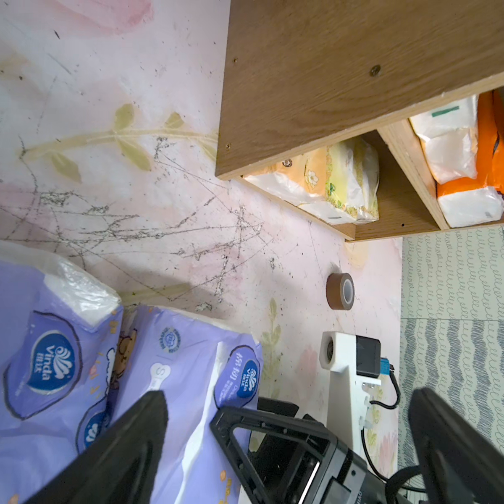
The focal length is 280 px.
if the hand moves 20 in straight ahead, does it still fall short of the tape roll
1. No
2. Yes
1
Q: lateral offset of the tape roll from the end effector's fingertips.
1. left by 3.3 in
2. right by 3.3 in
2
